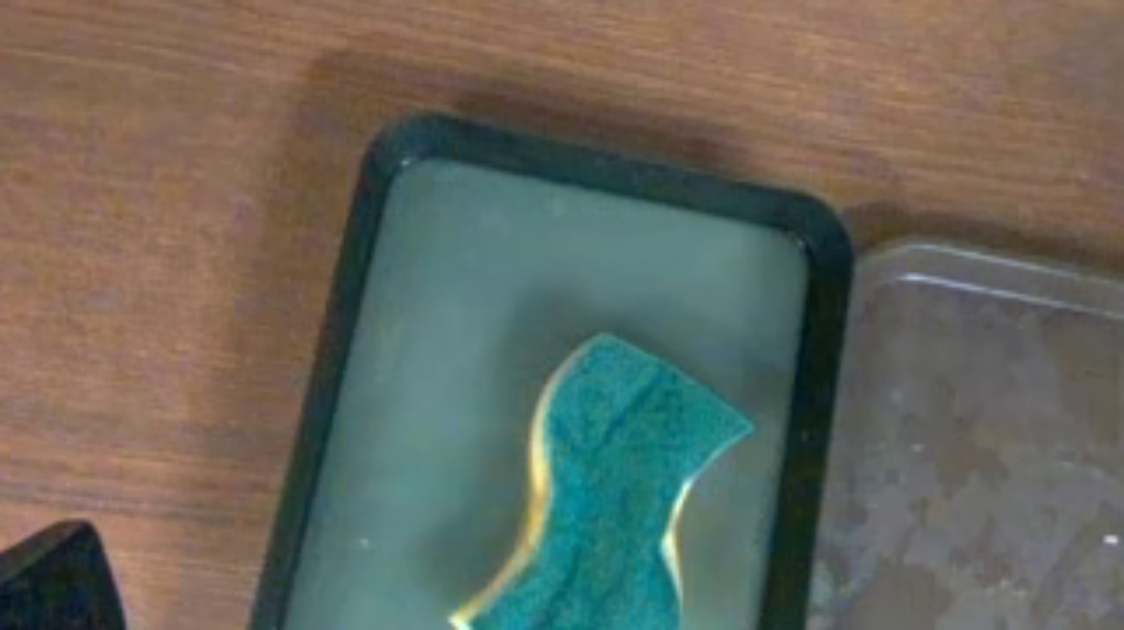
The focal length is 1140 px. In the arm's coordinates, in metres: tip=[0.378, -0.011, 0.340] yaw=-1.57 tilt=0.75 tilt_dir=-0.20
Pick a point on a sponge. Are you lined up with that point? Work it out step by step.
Sponge: pixel (579, 610)
Going straight down, the gripper lands at: (502, 515)
Gap right in the picture ~ 0.027 m
Gap up in the picture ~ -0.031 m
Picture right, in the arm's axes = (cos(yaw), sin(yaw)) = (cos(-1.57), sin(-1.57)) = (0.001, -1.000)
Picture up, in the arm's axes = (-sin(yaw), cos(yaw)) = (1.000, 0.001)
Move = gap right * picture right + gap up * picture up = 0.027 * (0.001, -1.000) + (-0.031) * (1.000, 0.001) = (-0.031, -0.027) m
Target = tip + move = (0.378, -0.011) + (-0.031, -0.027) = (0.347, -0.038) m
Length of the move = sqrt((-0.031)**2 + (-0.027)**2) = 0.041 m
Lined up (within 0.02 m)? 0.041 >= 0.02, so no
